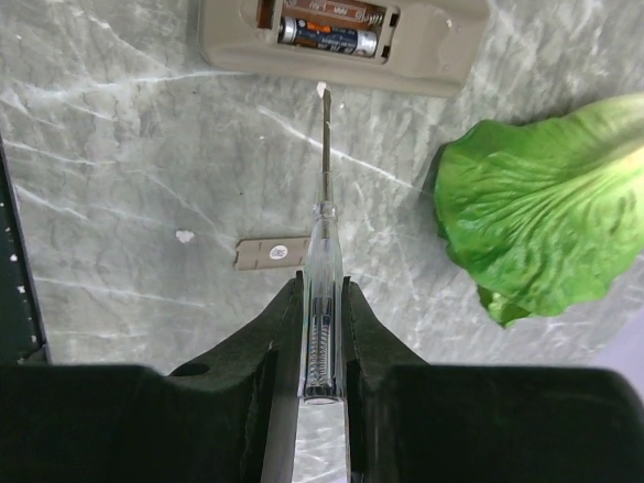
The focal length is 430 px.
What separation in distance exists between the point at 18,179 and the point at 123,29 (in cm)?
8.0

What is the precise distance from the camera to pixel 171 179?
0.214 m

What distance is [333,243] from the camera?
0.150 meters

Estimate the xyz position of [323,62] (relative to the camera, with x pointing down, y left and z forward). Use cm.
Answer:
(-7.6, -0.1, 18.3)

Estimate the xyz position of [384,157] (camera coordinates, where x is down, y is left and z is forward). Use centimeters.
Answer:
(-4.9, -3.7, 25.4)

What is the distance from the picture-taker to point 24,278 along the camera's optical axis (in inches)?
8.62

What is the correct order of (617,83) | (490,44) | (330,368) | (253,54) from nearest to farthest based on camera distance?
(330,368) → (253,54) → (490,44) → (617,83)

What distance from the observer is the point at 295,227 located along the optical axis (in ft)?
0.866

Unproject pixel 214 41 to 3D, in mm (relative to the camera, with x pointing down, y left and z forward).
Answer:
(-77, 41, 165)

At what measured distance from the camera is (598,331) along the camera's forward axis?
59.9 centimetres

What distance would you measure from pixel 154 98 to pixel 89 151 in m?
0.037

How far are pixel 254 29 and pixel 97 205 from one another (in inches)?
4.41

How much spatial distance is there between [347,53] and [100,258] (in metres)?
0.160

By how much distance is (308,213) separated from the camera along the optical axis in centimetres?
26.0

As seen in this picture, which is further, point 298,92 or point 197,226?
point 197,226

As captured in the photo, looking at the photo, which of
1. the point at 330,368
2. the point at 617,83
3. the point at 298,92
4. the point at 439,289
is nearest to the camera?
the point at 330,368

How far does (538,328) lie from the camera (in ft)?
1.671

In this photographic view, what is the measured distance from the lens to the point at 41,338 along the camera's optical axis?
0.806 ft

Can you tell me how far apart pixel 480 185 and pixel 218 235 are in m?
0.152

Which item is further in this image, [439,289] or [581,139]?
[439,289]

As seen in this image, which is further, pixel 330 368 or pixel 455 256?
pixel 455 256

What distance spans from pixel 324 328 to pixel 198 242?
0.135m

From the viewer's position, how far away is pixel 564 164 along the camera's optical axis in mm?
235
